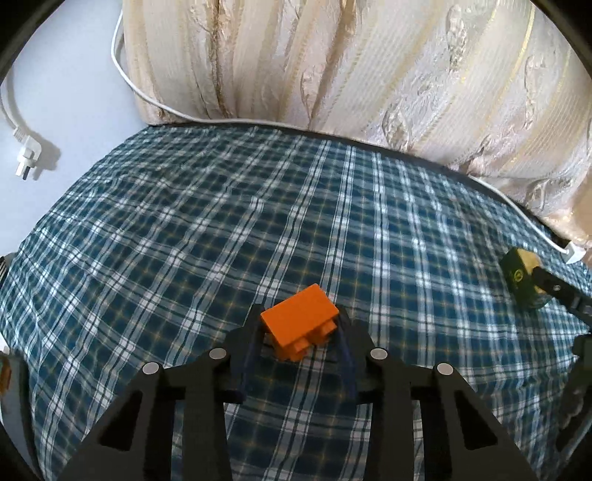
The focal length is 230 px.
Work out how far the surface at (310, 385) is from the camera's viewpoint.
Roughly 4.3 inches.
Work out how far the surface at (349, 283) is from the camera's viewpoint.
Roughly 6.2 inches.
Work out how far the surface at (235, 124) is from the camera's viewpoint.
Roughly 13.1 inches.
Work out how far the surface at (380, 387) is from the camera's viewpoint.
Roughly 2.3 inches.
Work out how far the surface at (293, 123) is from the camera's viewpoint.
Roughly 13.6 inches.
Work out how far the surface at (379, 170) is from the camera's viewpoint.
Roughly 10.8 inches.
